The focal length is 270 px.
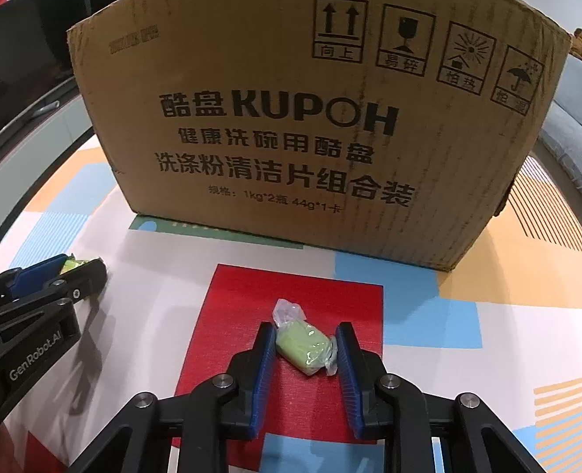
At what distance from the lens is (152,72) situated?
0.309ft

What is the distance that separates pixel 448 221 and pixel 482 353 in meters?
0.077

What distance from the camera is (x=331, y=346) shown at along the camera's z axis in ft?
0.362

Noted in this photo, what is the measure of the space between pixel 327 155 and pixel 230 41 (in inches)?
2.45

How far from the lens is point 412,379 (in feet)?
0.356

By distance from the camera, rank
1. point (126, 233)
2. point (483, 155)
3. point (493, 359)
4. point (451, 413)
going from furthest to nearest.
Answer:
point (126, 233) → point (493, 359) → point (483, 155) → point (451, 413)

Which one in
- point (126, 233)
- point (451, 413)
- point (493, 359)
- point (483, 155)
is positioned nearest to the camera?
point (451, 413)

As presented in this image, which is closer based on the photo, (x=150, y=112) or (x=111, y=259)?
(x=150, y=112)

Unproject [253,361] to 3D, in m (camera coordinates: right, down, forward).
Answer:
(-0.013, 0.042, 0.084)

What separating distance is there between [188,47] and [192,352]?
0.456 feet

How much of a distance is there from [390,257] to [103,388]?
18.2 cm

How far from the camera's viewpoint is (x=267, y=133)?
4.32 inches

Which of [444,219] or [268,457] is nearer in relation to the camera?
[268,457]

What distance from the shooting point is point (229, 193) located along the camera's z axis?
0.474ft

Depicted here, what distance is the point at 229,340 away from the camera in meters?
0.126

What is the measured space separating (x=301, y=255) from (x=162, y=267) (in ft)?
0.289

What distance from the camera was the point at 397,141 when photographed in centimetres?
9.6

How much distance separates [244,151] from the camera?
12.0 cm

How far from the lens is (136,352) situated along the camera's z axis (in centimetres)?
12.0

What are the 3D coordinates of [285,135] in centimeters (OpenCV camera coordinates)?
(-0.3, -4.2, 10.8)

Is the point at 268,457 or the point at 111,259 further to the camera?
the point at 111,259

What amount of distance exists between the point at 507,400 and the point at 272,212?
0.171 m

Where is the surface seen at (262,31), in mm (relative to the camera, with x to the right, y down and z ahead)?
(-11, -72, 75)
